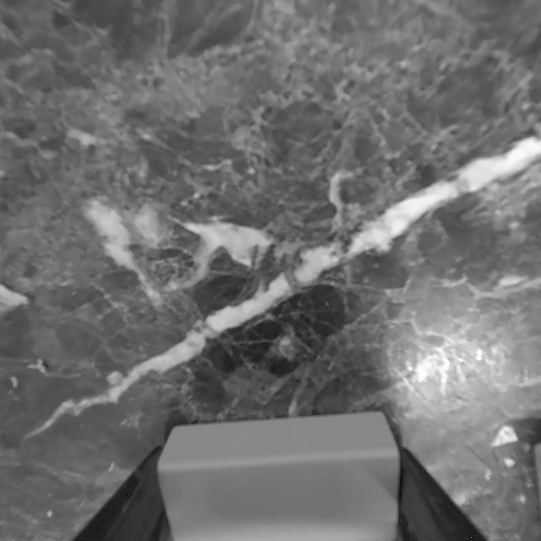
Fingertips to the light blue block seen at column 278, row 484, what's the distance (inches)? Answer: 0.7 inches
